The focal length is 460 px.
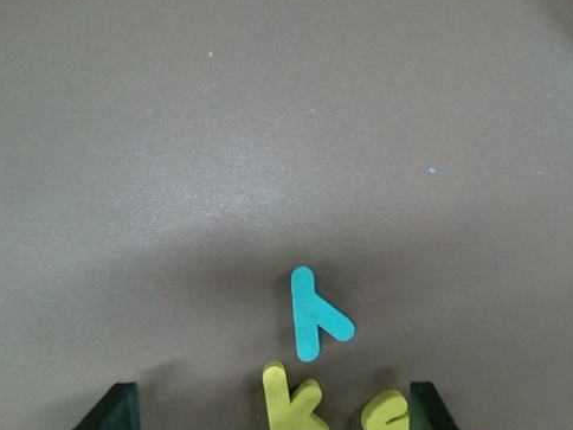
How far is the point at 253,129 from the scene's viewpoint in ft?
0.58

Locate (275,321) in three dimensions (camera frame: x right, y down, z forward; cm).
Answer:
(-0.4, 4.1, 17.6)

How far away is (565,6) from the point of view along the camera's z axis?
18.4 centimetres

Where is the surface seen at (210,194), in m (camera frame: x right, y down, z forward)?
(-0.029, -0.008, 0.176)

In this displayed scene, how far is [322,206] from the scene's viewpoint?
17.8cm

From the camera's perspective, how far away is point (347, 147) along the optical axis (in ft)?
0.59

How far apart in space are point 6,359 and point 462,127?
0.20 meters

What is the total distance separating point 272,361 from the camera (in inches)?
6.89

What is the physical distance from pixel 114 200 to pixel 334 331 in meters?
0.10

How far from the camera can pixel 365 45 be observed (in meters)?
0.18

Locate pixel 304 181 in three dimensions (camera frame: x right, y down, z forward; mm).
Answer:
(7, -13, 178)

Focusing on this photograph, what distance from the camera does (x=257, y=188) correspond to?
177 millimetres

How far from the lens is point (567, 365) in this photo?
0.18m

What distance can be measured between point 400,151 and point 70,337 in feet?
0.47

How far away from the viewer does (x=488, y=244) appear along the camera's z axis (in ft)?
0.59

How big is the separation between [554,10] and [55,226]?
0.709 ft

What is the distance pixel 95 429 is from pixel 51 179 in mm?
94
